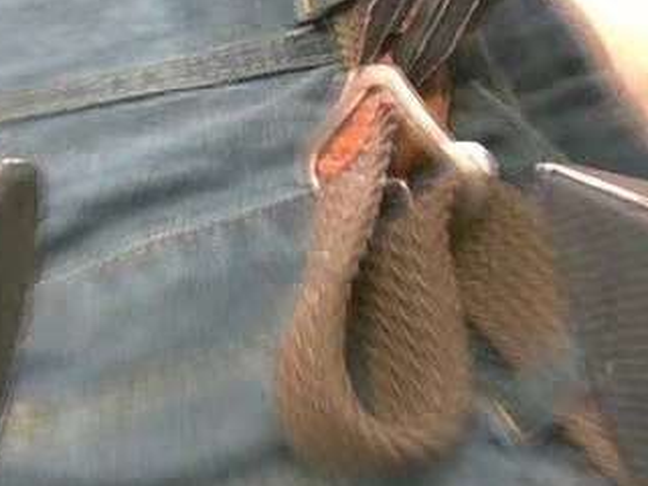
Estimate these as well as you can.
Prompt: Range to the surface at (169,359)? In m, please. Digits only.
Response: 0.199

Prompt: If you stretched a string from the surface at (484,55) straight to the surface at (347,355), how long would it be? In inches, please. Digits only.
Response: 4.0

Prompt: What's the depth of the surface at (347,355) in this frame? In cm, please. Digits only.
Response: 19.8

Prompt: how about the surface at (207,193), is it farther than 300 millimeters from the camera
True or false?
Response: false

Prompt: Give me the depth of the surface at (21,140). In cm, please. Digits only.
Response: 23.6

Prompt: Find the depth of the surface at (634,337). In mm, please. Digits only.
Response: 91

